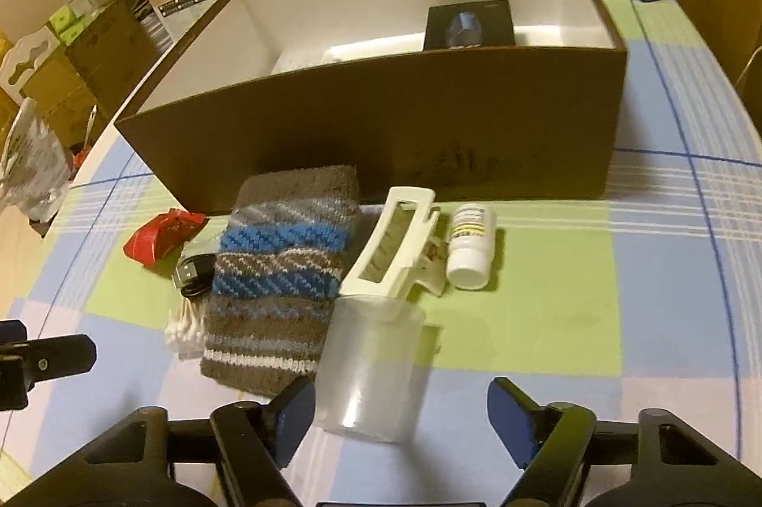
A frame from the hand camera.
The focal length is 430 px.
Operator: Along whichever side is longest, how long is the small white bottle? Reply in plain English.
Robot: Roughly 52 millimetres at its longest.
Operator: Let me know whether the small white bottle exceeds 60 millimetres in width.
Robot: No.
Operator: Tell me the distance between the camera and the small white bottle. Reply in plain English.
Robot: Roughly 247 millimetres.
